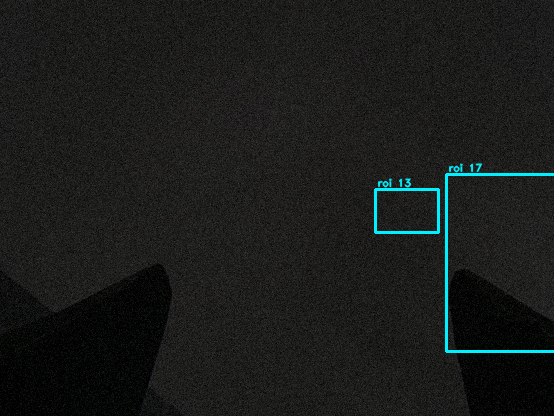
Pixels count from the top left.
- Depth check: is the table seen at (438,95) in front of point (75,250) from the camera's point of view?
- yes
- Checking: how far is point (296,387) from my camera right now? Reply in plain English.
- 308 mm, roughly.
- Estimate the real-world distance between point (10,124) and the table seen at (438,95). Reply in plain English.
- It comes to 334 mm.
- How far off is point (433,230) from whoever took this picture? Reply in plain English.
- Around 299 mm.
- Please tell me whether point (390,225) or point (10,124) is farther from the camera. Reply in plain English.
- point (10,124)
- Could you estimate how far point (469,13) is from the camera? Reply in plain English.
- Roughly 320 mm from the viewpoint.
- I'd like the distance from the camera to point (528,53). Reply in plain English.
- It's roughly 301 mm from the lens.
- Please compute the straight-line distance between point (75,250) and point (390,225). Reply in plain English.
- Approximately 226 mm.
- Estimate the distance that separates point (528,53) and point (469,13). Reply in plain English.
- Straight line: 45 mm.
